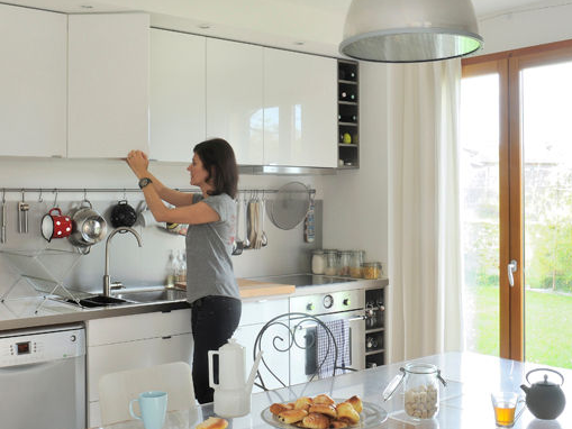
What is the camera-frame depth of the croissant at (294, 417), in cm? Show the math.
Opposite edges: (278, 416), (307, 414)
Real size across the view ≈ 7.7 cm
Size in pixels = √((307 − 278)² + (416 − 414)²) = 29 px
Focal length ≈ 740 px
Distance = focal length × real size / size in pixels = 740 × 7.7 / 29 = 196.5 cm
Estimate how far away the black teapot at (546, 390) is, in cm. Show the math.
Opposite edges: (543, 367), (543, 420)
Real size across the view ≈ 15.2 cm
Size in pixels = 420 − 367 = 53 px
Distance = focal length × real size / size in pixels = 740 × 15.2 / 53 = 212.2 cm
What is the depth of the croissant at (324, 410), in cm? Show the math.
Opposite edges: (308, 409), (336, 411)
Real size across the view ≈ 7.3 cm
Size in pixels = √((336 − 308)² + (411 − 409)²) = 28 px
Distance = focal length × real size / size in pixels = 740 × 7.3 / 28 = 192.9 cm
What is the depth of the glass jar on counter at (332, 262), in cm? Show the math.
Opposite edges: (331, 249), (331, 275)
Real size across the view ≈ 17.0 cm
Size in pixels = 275 − 249 = 26 px
Distance = focal length × real size / size in pixels = 740 × 17.0 / 26 = 483.8 cm
